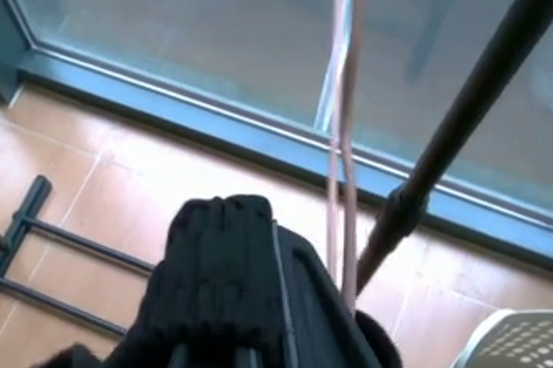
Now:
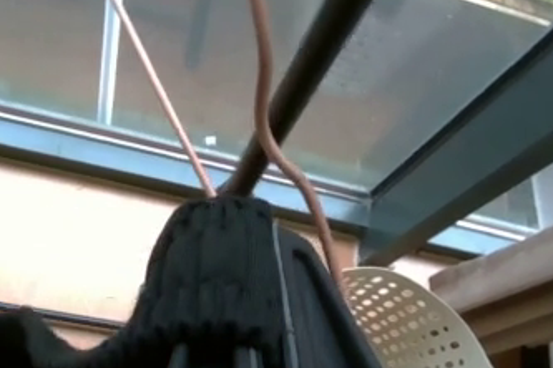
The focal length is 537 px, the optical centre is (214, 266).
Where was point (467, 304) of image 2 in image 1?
out of view
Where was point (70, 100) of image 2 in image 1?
[287, 104]
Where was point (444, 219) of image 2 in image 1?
out of view
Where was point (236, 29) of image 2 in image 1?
[464, 39]
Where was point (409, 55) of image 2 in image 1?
out of view
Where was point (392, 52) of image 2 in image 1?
out of view
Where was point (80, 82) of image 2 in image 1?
[296, 85]
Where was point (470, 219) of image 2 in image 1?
out of view
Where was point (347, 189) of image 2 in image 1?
out of view
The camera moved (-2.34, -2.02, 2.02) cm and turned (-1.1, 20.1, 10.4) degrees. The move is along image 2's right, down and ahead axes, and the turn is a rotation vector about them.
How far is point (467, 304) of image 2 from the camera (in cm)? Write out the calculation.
Match in image 1: out of view, so can't triangulate
Depth by eye ≈ 119.2 cm
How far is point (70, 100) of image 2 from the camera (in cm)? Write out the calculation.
Match in image 1: (287, 104)
Lens distortion: small
Without the rotation = (287, 104) rotated by (1.1, -20.1, -10.4) degrees = (64, 95)
Disparity in x = 64 - 70 = -6 px, too small to triangulate
Depth by eye ≈ 119.6 cm
